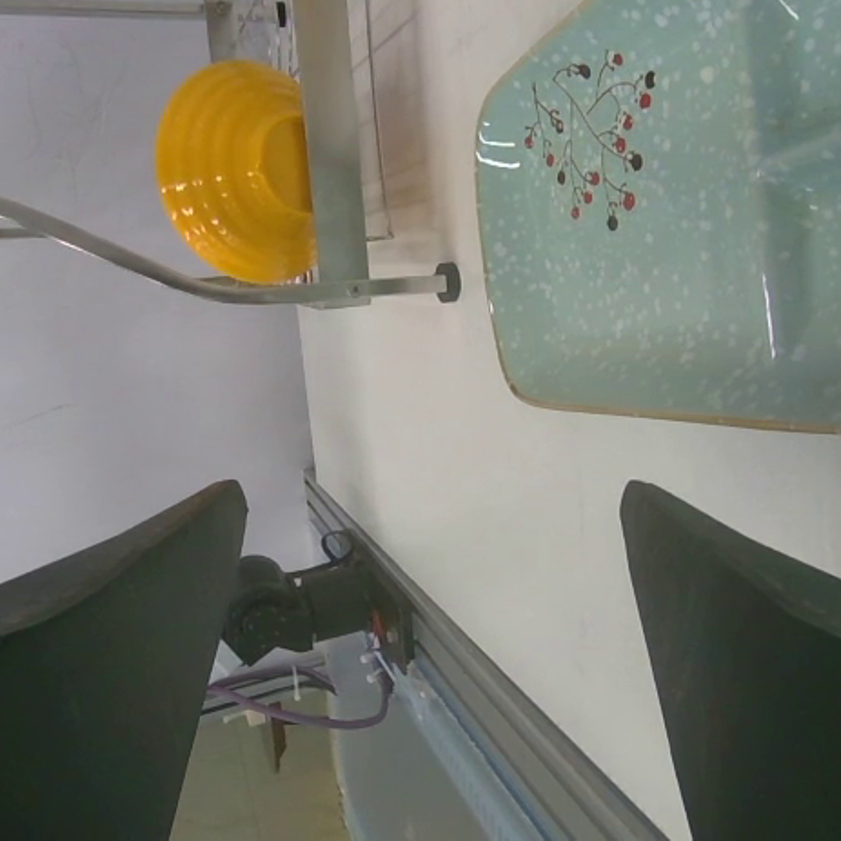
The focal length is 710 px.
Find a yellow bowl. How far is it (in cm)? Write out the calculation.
Pixel: (233, 146)
Opposite edges: (159, 181), (306, 167)
Size in pixels = √((306 - 159)² + (181 - 167)²) = 148 px
Physical size ≈ 8.0 cm
Depth = focal length · physical size / size in pixels = 710 · 8.0 / 148 = 38.4 cm
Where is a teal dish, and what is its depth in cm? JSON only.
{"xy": [745, 169], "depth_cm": 19.7}
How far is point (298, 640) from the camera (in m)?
0.626
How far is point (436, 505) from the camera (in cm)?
49.7
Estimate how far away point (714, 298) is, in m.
0.216
